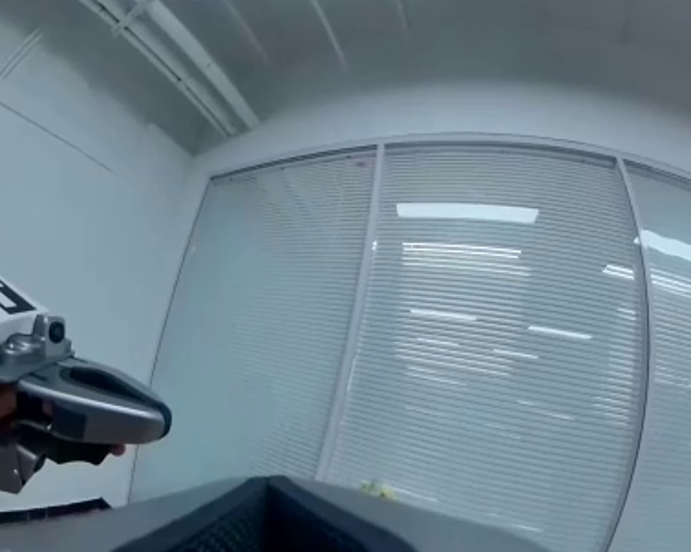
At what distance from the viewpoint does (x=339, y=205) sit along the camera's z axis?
4.218 feet

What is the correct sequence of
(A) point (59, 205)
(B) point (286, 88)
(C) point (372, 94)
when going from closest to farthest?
(A) point (59, 205), (C) point (372, 94), (B) point (286, 88)

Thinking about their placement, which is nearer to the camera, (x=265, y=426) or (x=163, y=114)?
(x=265, y=426)

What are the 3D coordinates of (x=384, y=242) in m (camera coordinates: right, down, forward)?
(0.157, -0.135, 1.152)

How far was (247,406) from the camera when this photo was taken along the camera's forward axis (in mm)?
1015

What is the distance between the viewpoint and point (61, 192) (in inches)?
36.57

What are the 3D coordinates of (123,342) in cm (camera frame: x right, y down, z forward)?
(-120.1, 32.1, 115.0)

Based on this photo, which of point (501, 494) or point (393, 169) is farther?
point (393, 169)

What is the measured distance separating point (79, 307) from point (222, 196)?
1.030 meters

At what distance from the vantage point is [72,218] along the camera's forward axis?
3.203ft

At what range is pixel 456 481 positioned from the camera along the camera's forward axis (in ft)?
2.432

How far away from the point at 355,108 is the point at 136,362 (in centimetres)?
188.6

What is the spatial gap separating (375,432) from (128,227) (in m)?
1.646

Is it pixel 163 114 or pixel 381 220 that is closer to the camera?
pixel 381 220

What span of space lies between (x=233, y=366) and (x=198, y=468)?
21.31 inches

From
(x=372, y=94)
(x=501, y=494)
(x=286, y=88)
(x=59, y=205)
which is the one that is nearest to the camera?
(x=501, y=494)

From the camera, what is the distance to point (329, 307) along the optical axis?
1.104m

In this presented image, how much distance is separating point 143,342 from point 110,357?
8.75 inches

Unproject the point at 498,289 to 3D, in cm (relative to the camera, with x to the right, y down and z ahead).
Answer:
(53.3, 3.0, 96.5)

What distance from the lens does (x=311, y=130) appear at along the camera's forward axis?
1530 mm

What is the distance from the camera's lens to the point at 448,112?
4.320 ft

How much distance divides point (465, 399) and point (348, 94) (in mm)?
1656

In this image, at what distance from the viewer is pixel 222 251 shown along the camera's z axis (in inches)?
54.47
